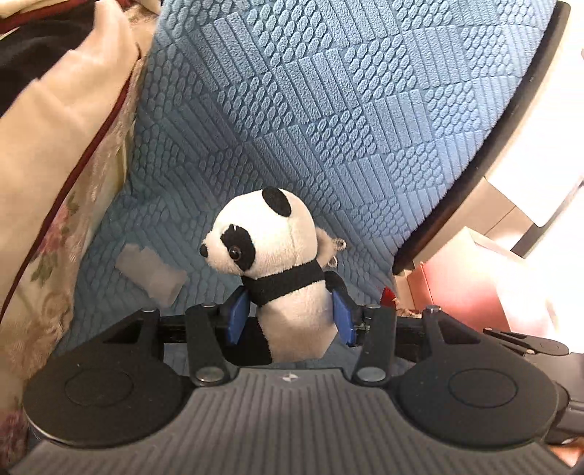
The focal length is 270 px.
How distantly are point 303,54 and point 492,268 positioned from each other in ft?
1.43

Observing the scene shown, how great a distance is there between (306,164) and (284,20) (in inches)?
5.93

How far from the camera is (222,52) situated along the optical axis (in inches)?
7.71

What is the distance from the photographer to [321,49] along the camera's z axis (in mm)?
200

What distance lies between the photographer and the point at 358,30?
18.7 centimetres

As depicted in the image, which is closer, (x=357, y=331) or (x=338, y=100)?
(x=357, y=331)

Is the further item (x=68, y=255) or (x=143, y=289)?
(x=143, y=289)

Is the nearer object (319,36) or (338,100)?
(319,36)

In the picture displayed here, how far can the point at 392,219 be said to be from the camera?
0.33 meters

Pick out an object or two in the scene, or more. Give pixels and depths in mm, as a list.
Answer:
- blue textured cushion (329,110): 241 mm
- toy panda (277,270): 139 mm

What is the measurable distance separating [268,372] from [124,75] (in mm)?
235

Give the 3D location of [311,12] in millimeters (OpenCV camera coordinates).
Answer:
(17, -180, 175)

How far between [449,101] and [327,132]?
135mm

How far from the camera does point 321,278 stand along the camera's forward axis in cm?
14.6

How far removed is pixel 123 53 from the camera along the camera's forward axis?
16.0 cm

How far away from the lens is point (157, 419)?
0.04 metres

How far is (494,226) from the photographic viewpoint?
64.3 centimetres

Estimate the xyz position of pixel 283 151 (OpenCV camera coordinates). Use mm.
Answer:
(-9, -80, 275)
